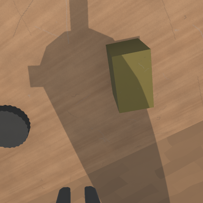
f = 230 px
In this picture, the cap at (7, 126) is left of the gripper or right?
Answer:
left
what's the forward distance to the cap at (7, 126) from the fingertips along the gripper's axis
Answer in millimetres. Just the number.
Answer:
132
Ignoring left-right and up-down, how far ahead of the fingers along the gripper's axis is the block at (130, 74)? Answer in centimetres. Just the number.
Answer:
10.2
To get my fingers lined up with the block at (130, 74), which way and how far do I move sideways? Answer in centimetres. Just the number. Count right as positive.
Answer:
+4.8
